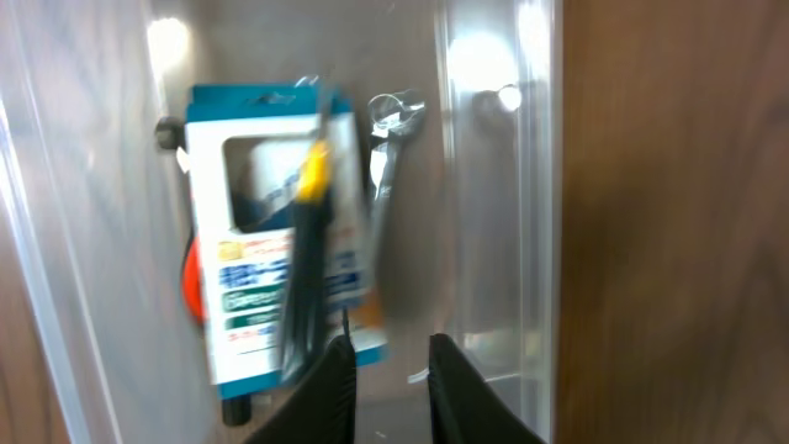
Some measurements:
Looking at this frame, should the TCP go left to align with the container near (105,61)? yes
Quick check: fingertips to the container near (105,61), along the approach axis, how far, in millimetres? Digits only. 153
